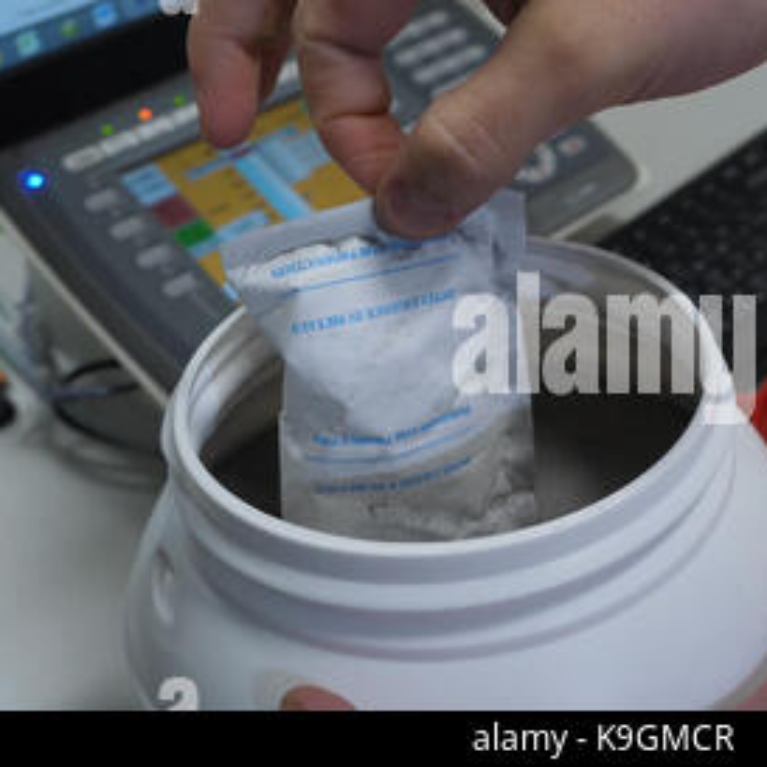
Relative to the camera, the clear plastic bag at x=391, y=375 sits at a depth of 41.3 centimeters.
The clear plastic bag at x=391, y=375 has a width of 5.6 centimeters.
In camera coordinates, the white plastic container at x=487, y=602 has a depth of 38.0 centimeters.
